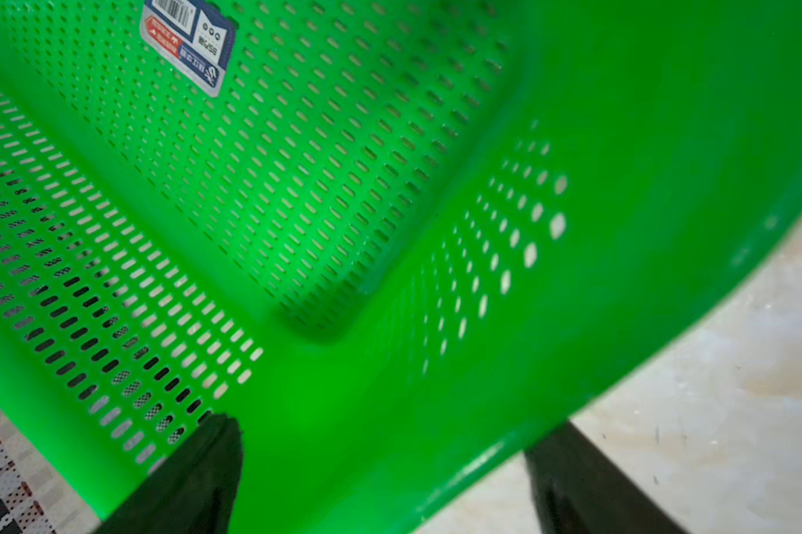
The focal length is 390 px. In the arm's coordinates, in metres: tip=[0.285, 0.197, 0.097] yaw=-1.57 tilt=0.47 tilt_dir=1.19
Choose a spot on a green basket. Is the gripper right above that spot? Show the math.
Green basket: pixel (349, 289)
Where the gripper would land: (463, 290)
Offset right in the image ≈ -0.054 m
Offset up in the image ≈ -0.009 m
Image right, in the arm's axes = (cos(yaw), sin(yaw)) = (cos(-1.57), sin(-1.57)) = (0.001, -1.000)
Image up, in the arm's axes = (-sin(yaw), cos(yaw)) = (1.000, 0.001)
Move = offset right × image right + offset up × image up = -0.054 × (0.001, -1.000) + (-0.009) × (1.000, 0.001) = (-0.009, 0.054) m
Target = tip + move = (0.285, 0.197) + (-0.009, 0.054) = (0.276, 0.251) m
Distance to move = √((-0.009)² + 0.054²) = 0.055 m
Lined up (within 0.02 m)? 0.055 ≥ 0.02, so no
